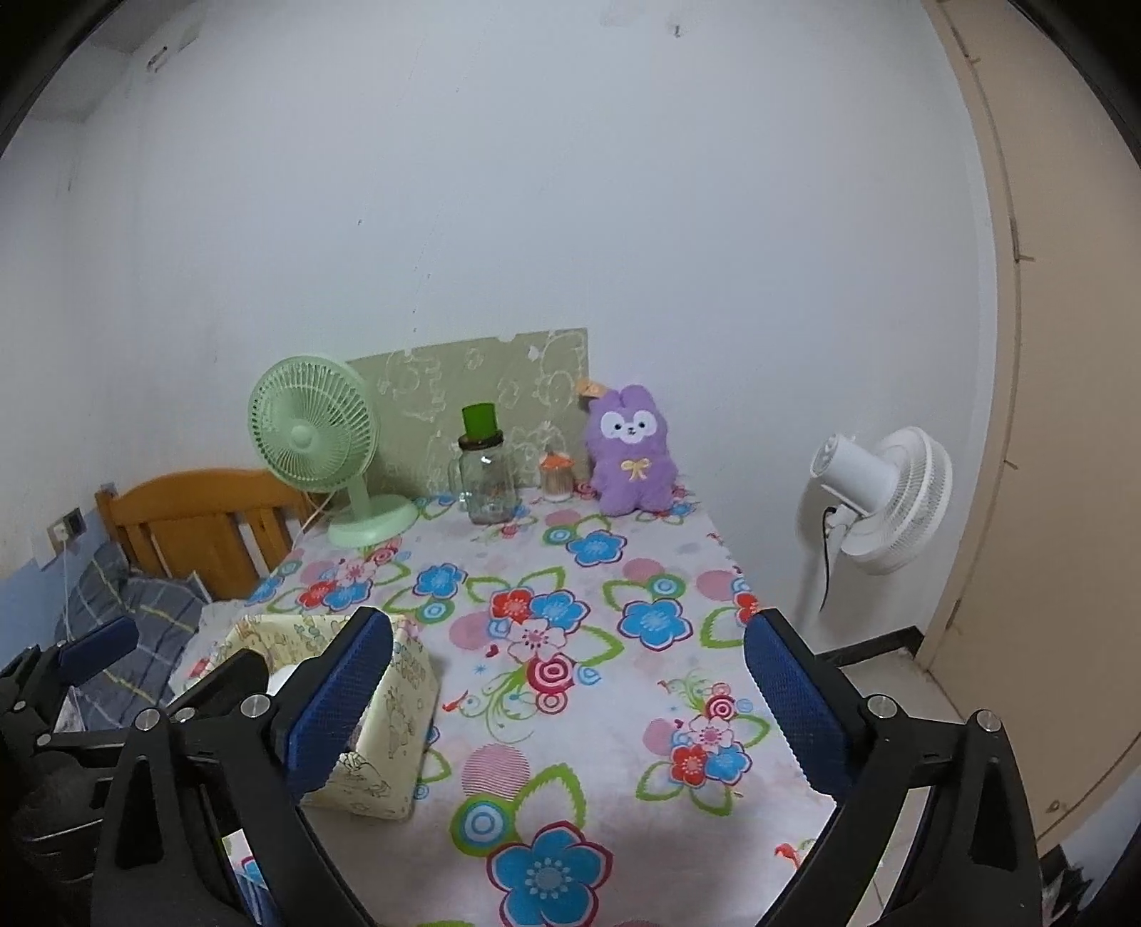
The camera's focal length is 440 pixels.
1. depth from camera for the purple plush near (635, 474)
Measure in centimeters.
67.9
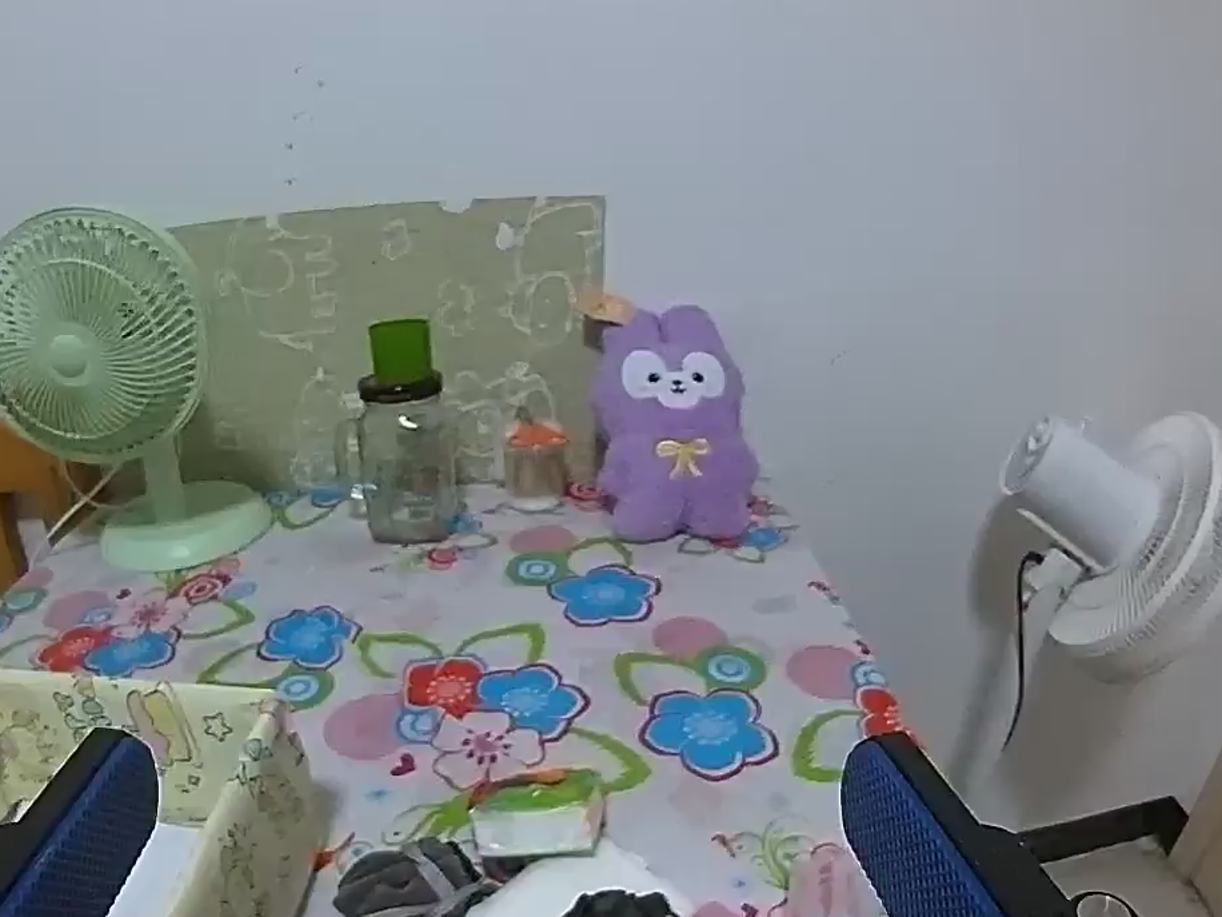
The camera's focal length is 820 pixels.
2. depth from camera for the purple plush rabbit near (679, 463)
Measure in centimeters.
68.2
